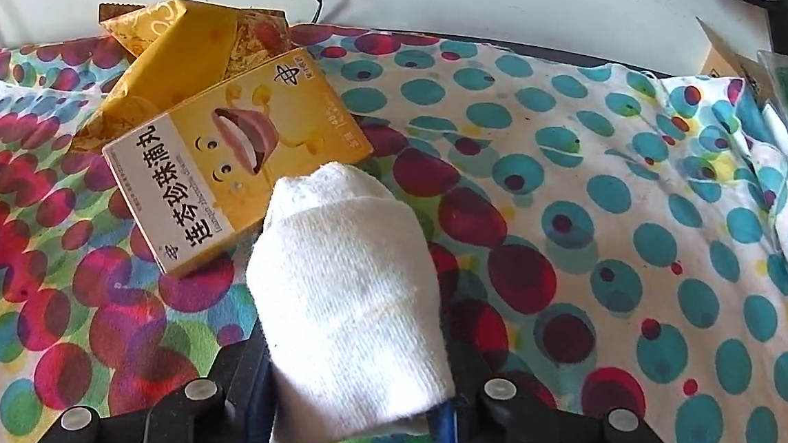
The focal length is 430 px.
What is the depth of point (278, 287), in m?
0.097
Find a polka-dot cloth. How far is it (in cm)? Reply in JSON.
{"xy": [625, 244], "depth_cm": 15.3}
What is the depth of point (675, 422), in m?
0.101
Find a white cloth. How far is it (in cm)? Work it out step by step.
Pixel: (341, 273)
Edges: (259, 316), (437, 285)
Span in the image = √((437 - 259)² + (316 - 285)²) = 181 px
Real span ≈ 4.3 cm
Distance from the camera = focal length · real span / span in the image = 430 · 4.3 / 181 = 10.2 cm
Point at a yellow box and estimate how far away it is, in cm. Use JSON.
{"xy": [200, 170], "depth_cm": 13.1}
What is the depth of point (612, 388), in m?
0.114
